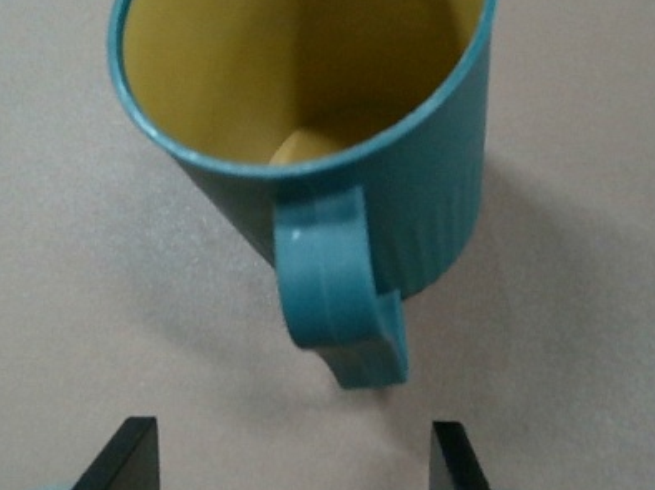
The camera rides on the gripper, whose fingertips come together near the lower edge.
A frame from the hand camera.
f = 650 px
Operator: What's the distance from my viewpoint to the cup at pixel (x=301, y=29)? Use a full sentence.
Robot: The distance between the lens and the cup at pixel (x=301, y=29) is 18.7 cm.
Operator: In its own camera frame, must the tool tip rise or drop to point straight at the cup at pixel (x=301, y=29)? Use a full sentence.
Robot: Pointing the TCP at the cup at pixel (x=301, y=29) means moving it in the image up.
